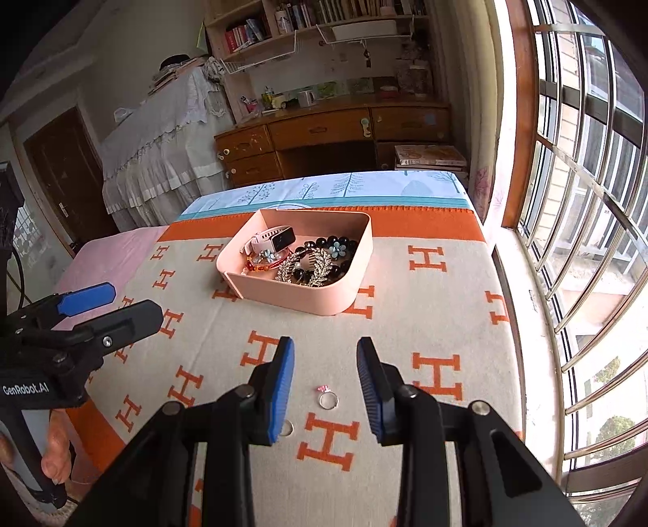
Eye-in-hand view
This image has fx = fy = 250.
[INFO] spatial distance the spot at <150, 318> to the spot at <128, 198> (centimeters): 211.9
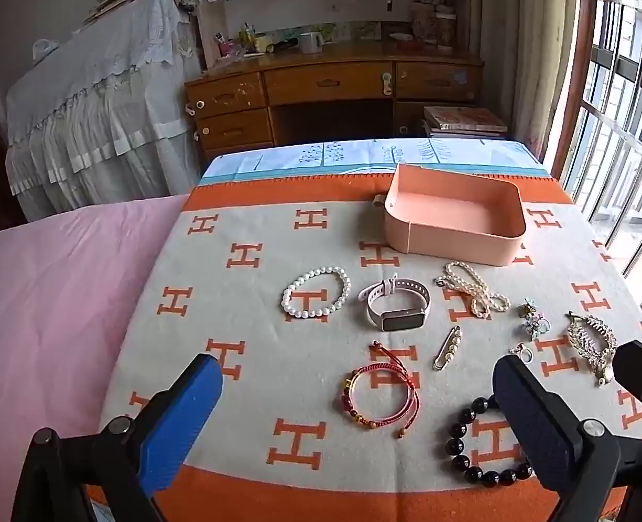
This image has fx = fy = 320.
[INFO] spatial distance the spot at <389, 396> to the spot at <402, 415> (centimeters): 2.4
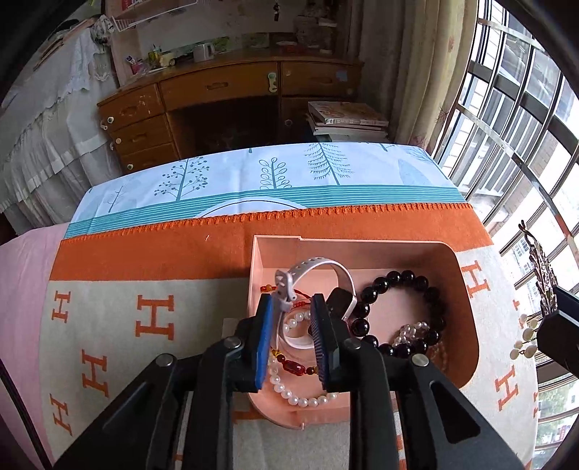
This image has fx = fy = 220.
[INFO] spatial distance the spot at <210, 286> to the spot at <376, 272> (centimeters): 15.5
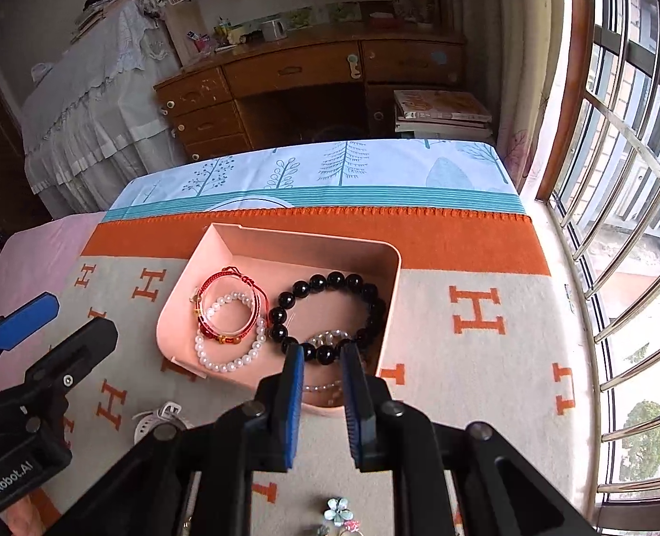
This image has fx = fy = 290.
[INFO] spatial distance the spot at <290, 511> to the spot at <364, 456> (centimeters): 15.3
